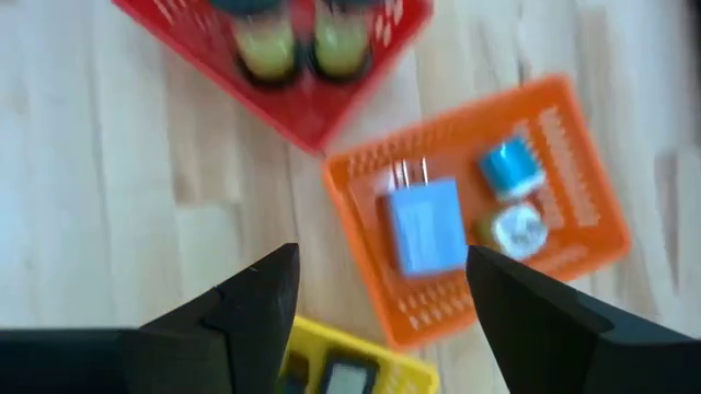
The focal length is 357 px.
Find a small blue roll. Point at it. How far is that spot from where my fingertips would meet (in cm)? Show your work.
Where the fingertips would meet: pixel (384, 258), depth ≈ 10.9 cm
Small blue roll: pixel (506, 164), depth ≈ 22.6 cm
Ahead = object depth − fingertip depth = 22.6 − 10.9 = 11.7 cm
Right of the fingertips ≈ 8.9 cm
Down from the fingertips ≈ -4.0 cm
Distance = √(ahead² + right² + down²) = √(11.7² + 8.9² + (-4.0)²) = 15.2 cm
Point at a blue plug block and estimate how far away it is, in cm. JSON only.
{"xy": [426, 229], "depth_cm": 22.2}
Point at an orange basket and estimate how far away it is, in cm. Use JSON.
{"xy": [548, 121], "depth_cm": 22.0}
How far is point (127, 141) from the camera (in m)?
0.235
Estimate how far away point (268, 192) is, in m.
0.242
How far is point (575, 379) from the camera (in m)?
0.062
